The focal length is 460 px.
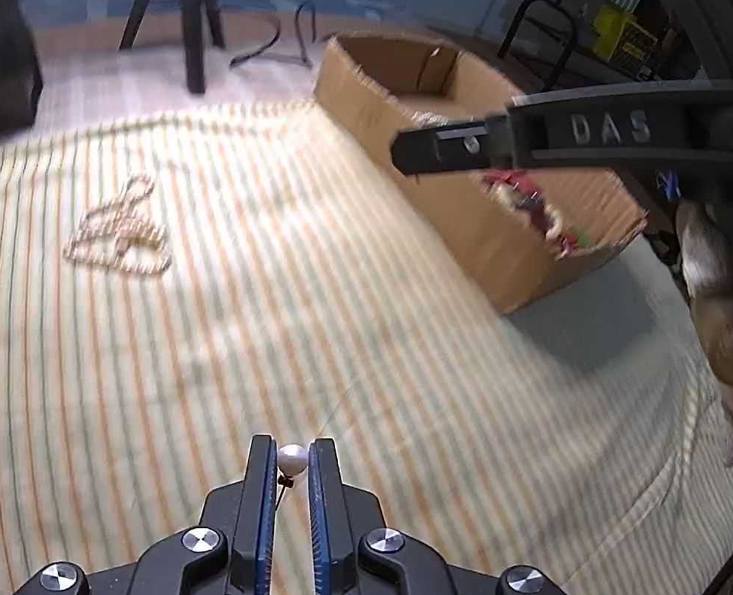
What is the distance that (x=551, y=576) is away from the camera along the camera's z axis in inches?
7.63

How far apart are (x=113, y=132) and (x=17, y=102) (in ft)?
0.293

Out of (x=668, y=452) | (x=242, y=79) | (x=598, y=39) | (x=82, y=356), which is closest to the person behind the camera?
(x=82, y=356)

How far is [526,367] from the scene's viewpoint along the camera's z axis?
26.9 centimetres

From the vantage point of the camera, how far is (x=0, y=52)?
0.696 feet

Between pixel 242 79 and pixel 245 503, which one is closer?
pixel 245 503

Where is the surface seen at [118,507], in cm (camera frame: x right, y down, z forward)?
(-9.8, 8.5, 15.2)

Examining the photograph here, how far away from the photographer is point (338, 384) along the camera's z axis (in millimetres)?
221

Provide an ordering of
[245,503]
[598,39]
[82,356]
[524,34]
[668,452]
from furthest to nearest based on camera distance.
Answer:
[524,34] → [598,39] → [668,452] → [82,356] → [245,503]

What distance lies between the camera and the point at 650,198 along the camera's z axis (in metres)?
1.468

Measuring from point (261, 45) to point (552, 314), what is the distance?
1.307 ft

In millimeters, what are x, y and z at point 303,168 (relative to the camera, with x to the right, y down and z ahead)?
(-42, -91, 313)

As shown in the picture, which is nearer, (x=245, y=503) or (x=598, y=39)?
(x=245, y=503)

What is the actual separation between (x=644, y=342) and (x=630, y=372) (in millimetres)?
48

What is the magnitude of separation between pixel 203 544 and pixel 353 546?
0.026 metres

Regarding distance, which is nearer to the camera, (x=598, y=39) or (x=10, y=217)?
(x=10, y=217)

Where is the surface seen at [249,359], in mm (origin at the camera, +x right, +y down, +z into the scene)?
(-56, 30, 213)

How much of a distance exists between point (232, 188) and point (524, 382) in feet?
0.718

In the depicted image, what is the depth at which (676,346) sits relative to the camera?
0.347 m

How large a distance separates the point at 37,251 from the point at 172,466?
14.8 centimetres

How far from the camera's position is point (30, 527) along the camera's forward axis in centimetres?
13.1

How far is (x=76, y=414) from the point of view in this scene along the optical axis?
16.7 cm

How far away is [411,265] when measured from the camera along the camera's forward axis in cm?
28.6
